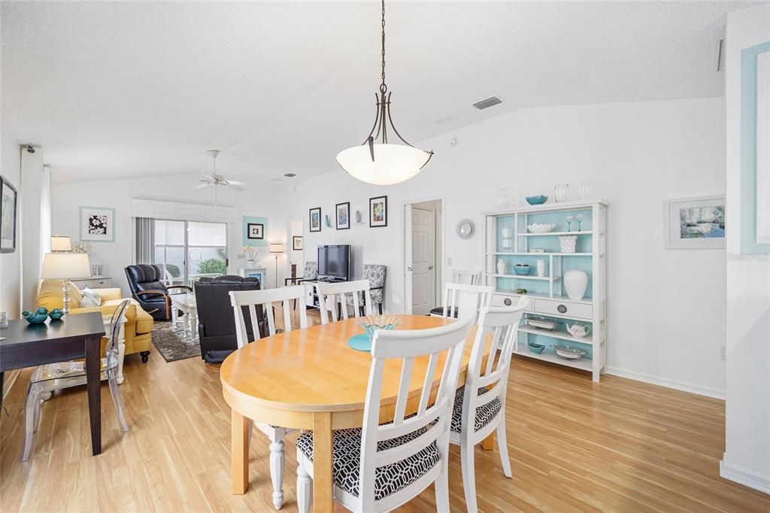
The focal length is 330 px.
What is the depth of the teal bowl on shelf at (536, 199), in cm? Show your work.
Endpoints: (525, 201), (548, 198)
True size ≈ 24.3 cm
Size in the image = √((548 − 525)² + (201 − 198)²) = 23 px
Depth = focal length × true size / size in the image = 330 × 24.3 / 23 = 348.7 cm
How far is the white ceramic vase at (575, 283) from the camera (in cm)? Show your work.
Endpoints: (575, 269), (575, 300)
True size ≈ 30.5 cm
Size in the image = 300 − 269 = 31 px
Depth = focal length × true size / size in the image = 330 × 30.5 / 31 = 324.7 cm
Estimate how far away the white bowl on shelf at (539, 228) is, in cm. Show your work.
Endpoints: (527, 228), (554, 228)
True size ≈ 29.8 cm
Size in the image = 554 − 527 = 27 px
Depth = focal length × true size / size in the image = 330 × 29.8 / 27 = 364.2 cm
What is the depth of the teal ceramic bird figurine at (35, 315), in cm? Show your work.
Endpoints: (24, 318), (48, 311)
True size ≈ 16.9 cm
Size in the image = √((48 − 24)² + (318 − 311)²) = 25 px
Depth = focal length × true size / size in the image = 330 × 16.9 / 25 = 223.1 cm
